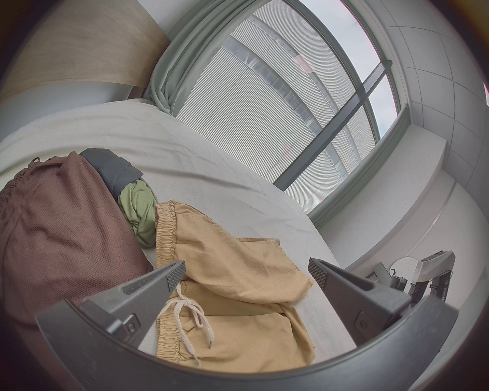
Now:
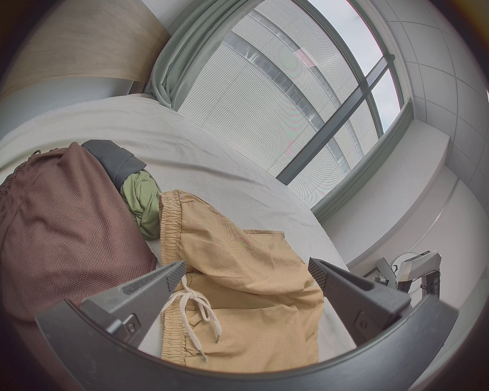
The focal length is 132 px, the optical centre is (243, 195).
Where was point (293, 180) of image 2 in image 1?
[290, 186]
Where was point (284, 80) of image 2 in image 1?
[283, 86]
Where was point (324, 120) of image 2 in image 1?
[322, 125]
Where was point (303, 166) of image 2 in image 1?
[300, 172]
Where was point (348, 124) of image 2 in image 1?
[345, 129]
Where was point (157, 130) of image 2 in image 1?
[155, 137]
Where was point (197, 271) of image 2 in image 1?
[191, 280]
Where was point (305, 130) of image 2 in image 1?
[303, 135]
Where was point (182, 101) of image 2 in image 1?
[181, 107]
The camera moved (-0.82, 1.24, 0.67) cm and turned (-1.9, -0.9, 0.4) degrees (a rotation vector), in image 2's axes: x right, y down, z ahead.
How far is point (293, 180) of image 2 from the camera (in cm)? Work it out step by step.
Same point in image 1: (290, 186)
Lens distortion: small
Without the rotation = (290, 186) rotated by (1.9, 0.9, -0.4) degrees = (292, 181)
Parallax in x = 292 - 293 = -1 px, too small to triangulate
Depth by eye ~ 148.8 cm
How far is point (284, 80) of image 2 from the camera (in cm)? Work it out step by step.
Same point in image 1: (283, 86)
Lens distortion: too large to triangulate
Depth by eye ~ 90.1 cm
